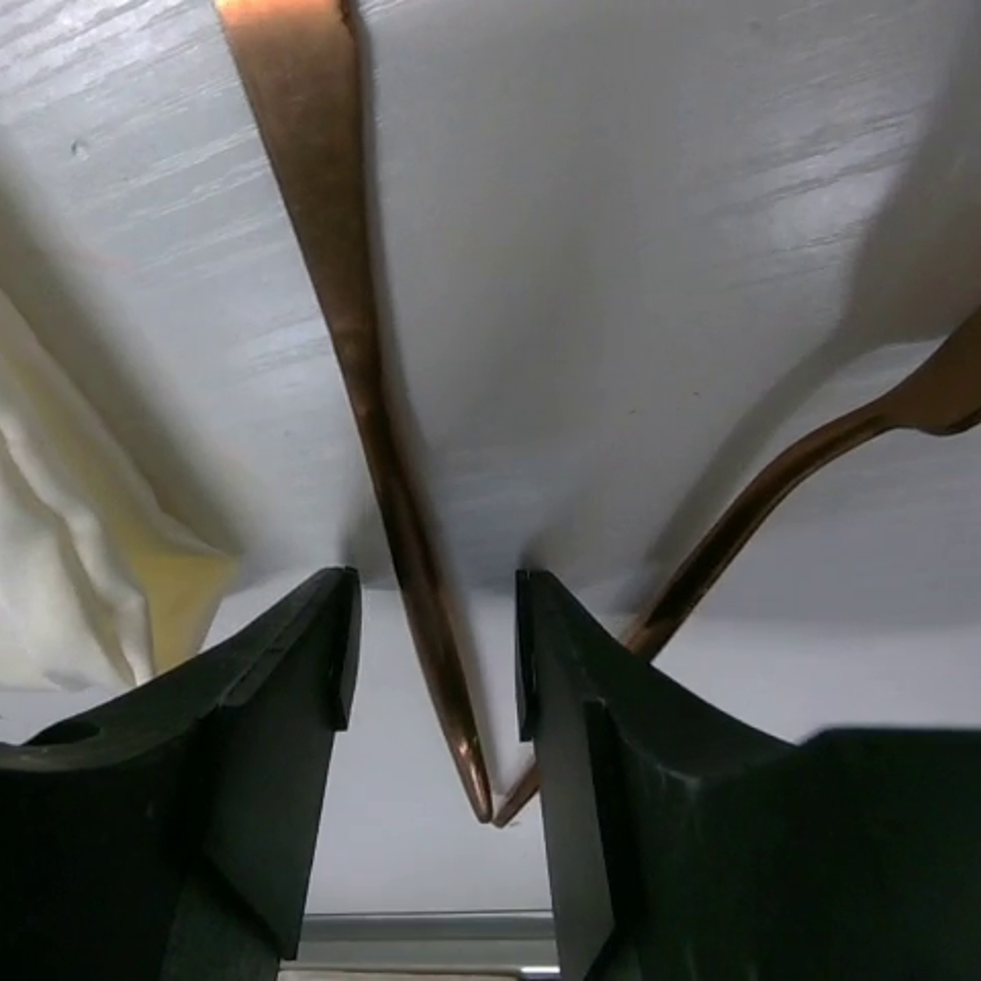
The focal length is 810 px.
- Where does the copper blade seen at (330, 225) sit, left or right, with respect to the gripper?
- Left.
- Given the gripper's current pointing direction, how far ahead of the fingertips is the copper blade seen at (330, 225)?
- 10 mm.
